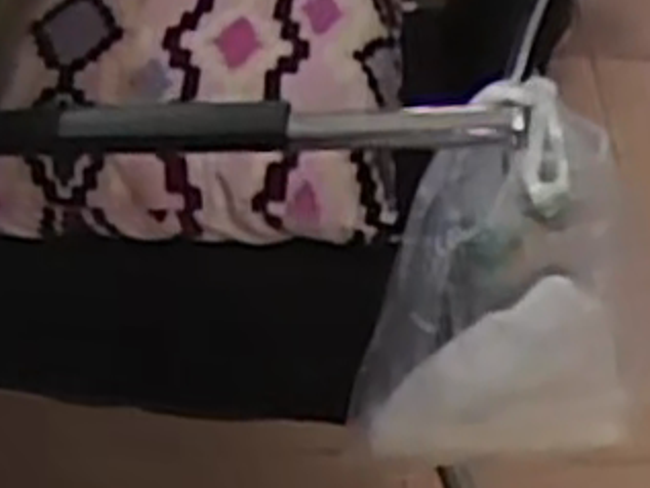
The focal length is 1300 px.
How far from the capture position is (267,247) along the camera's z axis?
796 mm

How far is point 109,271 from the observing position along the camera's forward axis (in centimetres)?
81.1

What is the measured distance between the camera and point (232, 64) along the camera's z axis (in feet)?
2.656

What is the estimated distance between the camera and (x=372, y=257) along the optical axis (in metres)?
0.792

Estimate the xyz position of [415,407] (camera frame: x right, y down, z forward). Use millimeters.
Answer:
(56, 102, 817)

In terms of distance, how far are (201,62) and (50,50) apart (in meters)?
0.107

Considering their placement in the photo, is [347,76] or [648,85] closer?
[347,76]

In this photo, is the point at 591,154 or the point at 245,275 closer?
the point at 591,154

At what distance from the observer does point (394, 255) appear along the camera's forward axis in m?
0.784

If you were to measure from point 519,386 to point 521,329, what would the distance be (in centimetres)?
4.7

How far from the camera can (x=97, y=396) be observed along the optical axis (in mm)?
884

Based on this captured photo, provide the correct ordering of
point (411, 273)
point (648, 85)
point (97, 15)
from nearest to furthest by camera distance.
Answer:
point (411, 273)
point (97, 15)
point (648, 85)

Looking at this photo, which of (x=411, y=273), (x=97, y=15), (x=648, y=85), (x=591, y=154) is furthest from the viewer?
(x=648, y=85)

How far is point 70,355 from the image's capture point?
854 mm

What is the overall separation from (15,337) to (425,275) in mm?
279

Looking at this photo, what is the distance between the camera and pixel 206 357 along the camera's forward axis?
0.852 m

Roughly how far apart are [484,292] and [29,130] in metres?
0.282

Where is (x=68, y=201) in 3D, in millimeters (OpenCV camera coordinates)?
(-156, -26, 780)

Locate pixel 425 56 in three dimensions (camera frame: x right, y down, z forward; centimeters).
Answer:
(6.7, -12.6, 88.3)

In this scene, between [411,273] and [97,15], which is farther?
[97,15]

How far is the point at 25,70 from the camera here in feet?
2.704

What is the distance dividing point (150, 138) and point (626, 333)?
0.983 ft

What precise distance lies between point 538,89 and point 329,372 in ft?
0.834
